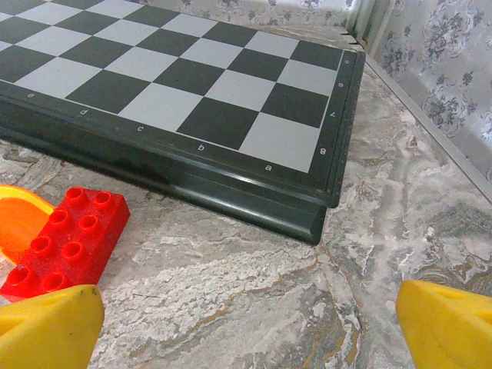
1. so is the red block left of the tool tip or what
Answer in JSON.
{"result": true}
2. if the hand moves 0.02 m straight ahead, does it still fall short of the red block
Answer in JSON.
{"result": true}
